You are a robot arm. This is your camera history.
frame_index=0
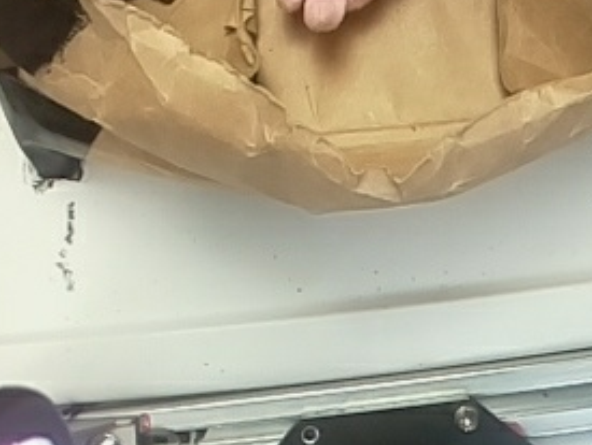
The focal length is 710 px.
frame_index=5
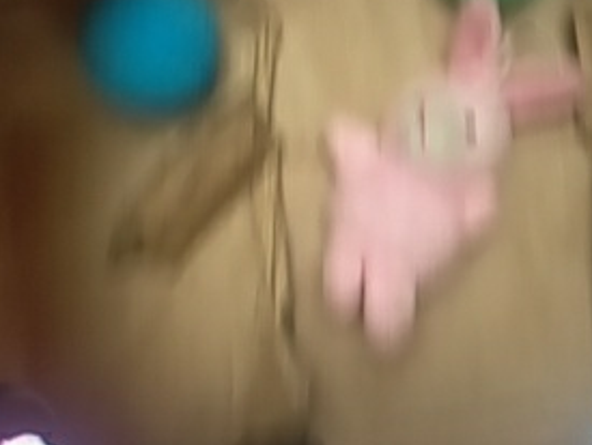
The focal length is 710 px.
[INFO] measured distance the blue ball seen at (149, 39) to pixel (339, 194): 68 millimeters
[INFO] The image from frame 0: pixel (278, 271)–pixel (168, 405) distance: 69 millimeters
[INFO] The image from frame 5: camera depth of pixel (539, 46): 223 millimeters
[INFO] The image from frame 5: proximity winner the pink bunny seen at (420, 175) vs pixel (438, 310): The pink bunny seen at (420, 175)
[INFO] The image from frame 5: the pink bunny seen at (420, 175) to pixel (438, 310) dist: 52 millimeters
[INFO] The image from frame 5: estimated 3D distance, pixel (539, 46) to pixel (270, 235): 105 millimeters
